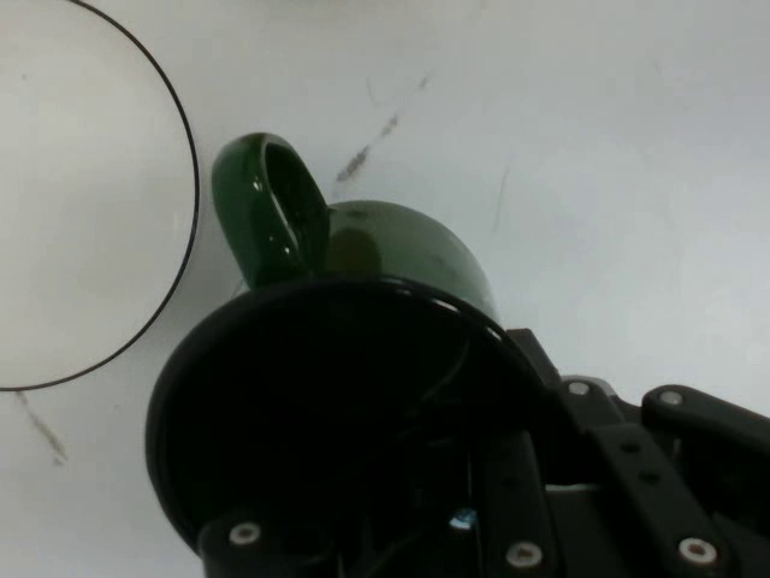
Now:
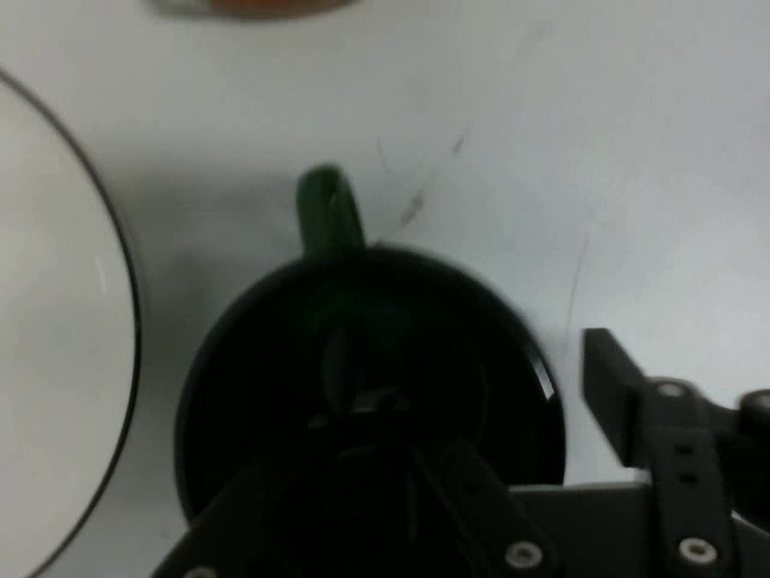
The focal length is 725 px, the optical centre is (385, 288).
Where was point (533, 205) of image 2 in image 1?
[474, 127]
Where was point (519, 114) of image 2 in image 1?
[467, 62]
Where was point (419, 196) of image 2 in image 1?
[394, 117]
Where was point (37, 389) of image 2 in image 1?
[127, 241]
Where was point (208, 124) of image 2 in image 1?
[250, 62]
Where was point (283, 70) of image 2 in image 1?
[303, 25]
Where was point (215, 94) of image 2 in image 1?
[256, 41]
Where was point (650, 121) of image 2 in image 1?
[559, 69]
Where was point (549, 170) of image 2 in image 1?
[486, 102]
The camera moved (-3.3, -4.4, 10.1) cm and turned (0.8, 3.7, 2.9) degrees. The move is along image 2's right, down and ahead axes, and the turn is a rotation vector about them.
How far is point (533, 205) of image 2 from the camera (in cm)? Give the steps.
Match in image 1: (474, 127)
Lens distortion: small
Corrected for the turn = (474, 127) rotated by (-0.8, -3.7, -2.9) degrees = (419, 135)
Disparity in x = 419 - 533 = -114 px
Pixels from centre = 419 - 385 = 34 px
Depth = (focal length * move right - pixels from centre * move ahead) / disparity = (725 * (-3.3) - 34 * 10.1) / (-114) = (-2392.5 - 343.4) / (-114) = -2735.9 / (-114) = 24.0 cm
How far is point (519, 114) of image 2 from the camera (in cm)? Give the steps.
Match in image 1: (467, 62)
Lens distortion: small
Corrected for the turn = (467, 62) rotated by (-0.8, -3.7, -2.9) degrees = (408, 71)
Disparity in x = 408 - 519 = -111 px
Pixels from centre = 408 - 385 = 23 px
Depth = (focal length * move right - pixels from centre * move ahead) / disparity = (725 * (-3.3) - 23 * 10.1) / (-111) = (-2392.5 - 232.3) / (-111) = -2624.8 / (-111) = 23.6 cm
